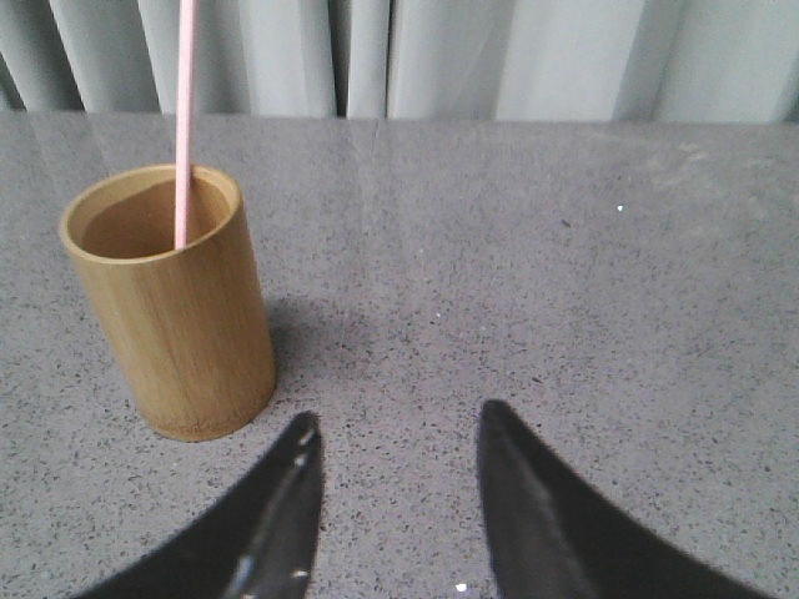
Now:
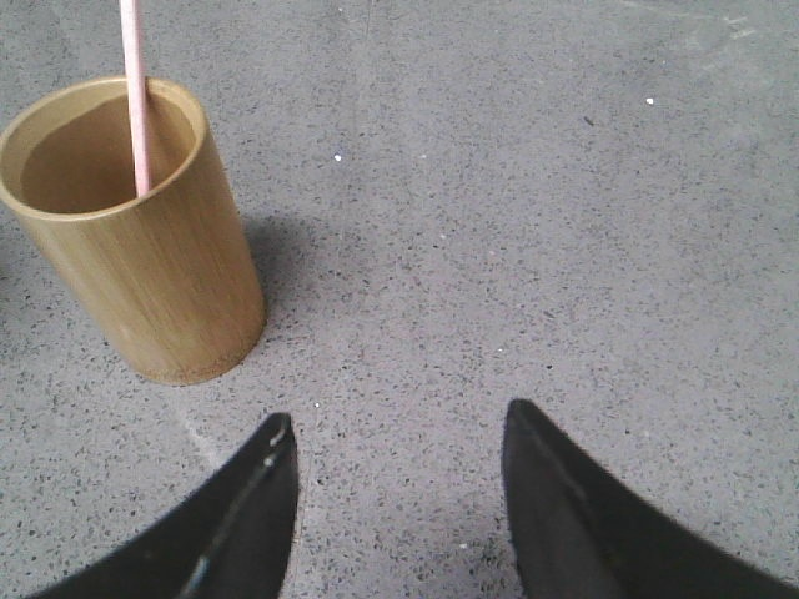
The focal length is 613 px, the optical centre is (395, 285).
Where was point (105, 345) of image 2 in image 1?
[126, 406]
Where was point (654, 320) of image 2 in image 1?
[634, 385]
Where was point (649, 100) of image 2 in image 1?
[619, 207]
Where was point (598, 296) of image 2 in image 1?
[581, 364]
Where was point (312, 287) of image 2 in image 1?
[319, 356]
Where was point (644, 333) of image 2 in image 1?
[626, 397]
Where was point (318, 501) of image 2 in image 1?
[321, 545]
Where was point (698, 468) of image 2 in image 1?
[683, 515]
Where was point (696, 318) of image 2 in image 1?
[672, 384]
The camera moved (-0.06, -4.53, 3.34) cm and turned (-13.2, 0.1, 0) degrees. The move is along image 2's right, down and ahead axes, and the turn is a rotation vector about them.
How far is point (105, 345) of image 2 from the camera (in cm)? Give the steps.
In image 1: (126, 406)
Lens distortion: small
Corrected for the turn = (126, 406) rotated by (13.2, -0.1, 0) degrees = (130, 263)
Parallax in y = 263 - 345 = -82 px
Pixels from centre = 263 - 285 = -22 px
Depth = (focal length * move down - pixels from centre * move ahead) / parallax = (613 * (-4.53) - (-22) * 3.34) / (-82) = (-2776.89 - (-73.48)) / (-82) = -2703.41 / (-82) = 33.0 cm
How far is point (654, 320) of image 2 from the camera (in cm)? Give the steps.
In image 1: (634, 385)
Lens distortion: small
Corrected for the turn = (634, 385) rotated by (13.2, -0.1, 0) degrees = (630, 243)
Parallax in y = 243 - 320 = -77 px
Pixels from centre = 243 - 285 = -42 px
Depth = (focal length * move down - pixels from centre * move ahead) / parallax = (613 * (-4.53) - (-42) * 3.34) / (-77) = (-2776.89 - (-140.28)) / (-77) = -2636.61 / (-77) = 34.2 cm
